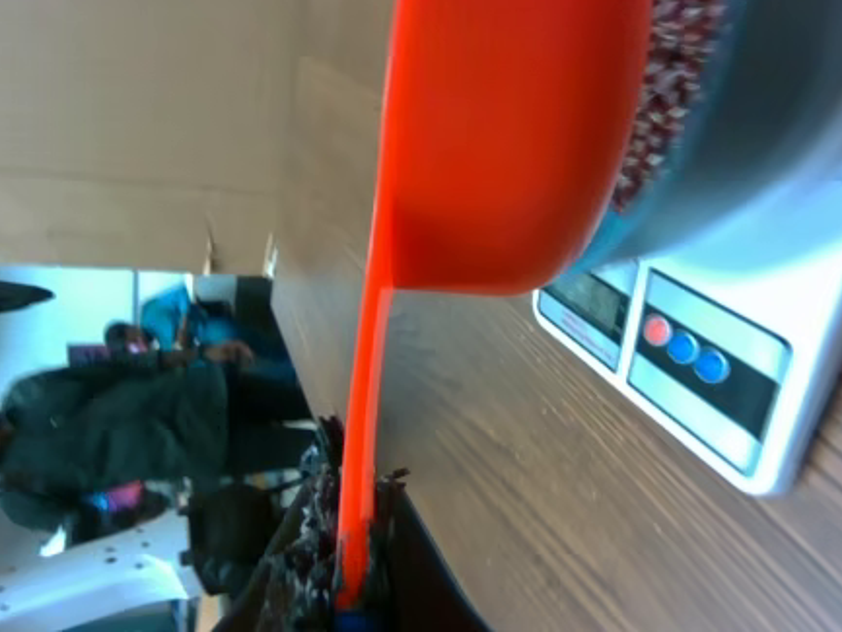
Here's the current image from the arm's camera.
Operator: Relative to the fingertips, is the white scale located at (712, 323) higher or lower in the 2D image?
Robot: higher
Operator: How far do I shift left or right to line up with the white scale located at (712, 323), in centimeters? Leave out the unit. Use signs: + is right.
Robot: 12.5
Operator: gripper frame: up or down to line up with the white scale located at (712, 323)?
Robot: down
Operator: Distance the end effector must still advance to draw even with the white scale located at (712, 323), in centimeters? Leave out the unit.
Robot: 13.2
